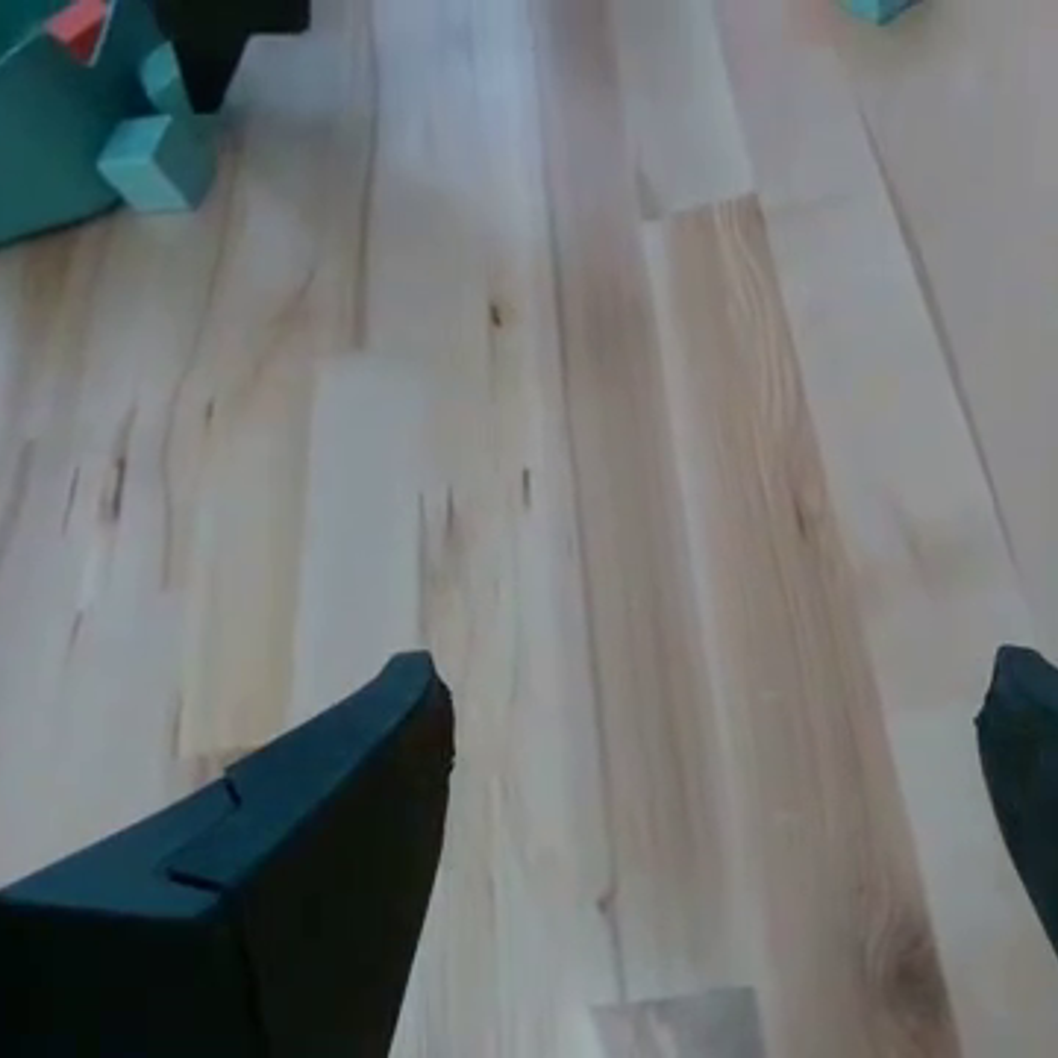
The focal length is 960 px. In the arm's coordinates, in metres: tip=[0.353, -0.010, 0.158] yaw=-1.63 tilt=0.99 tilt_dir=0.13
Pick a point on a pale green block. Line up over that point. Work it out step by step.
Pale green block: pixel (157, 157)
Where the gripper would land: (837, 958)
Error right in the image ≈ -0.246 m
Error up in the image ≈ 0.324 m
Image right, in the arm's axes = (cos(yaw), sin(yaw)) = (cos(-1.63), sin(-1.63)) = (-0.059, -0.998)
Image up, in the arm's axes = (-sin(yaw), cos(yaw)) = (0.998, -0.059)
Move = error right × image right + error up × image up = -0.246 × (-0.059, -0.998) + 0.324 × (0.998, -0.059) = (0.338, 0.226) m
New position = tip + move = (0.353, -0.010) + (0.338, 0.226) = (0.691, 0.216) m
Length of the move = √(0.338² + 0.226²) = 0.407 m
Lined up already (within 0.02 m)? 0.407 ≥ 0.02, so no
